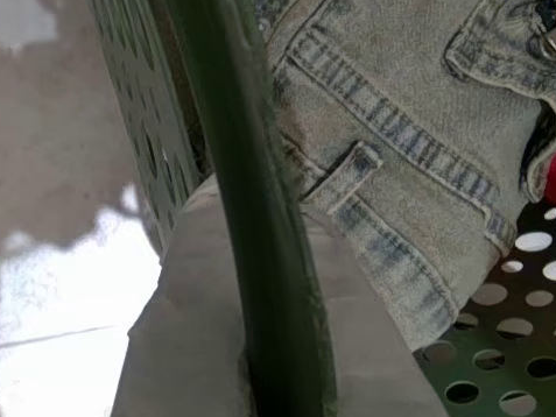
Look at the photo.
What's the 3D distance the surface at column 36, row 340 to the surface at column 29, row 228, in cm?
I'd say 10.4 cm.
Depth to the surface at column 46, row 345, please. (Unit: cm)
Its depth is about 67.2 cm.
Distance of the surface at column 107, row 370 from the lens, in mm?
I'd estimate 679 mm.
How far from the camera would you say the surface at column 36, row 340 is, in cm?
Close to 67.1 cm.
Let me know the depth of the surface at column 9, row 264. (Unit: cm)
Looks like 66.8 cm.
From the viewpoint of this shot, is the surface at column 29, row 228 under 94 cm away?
yes
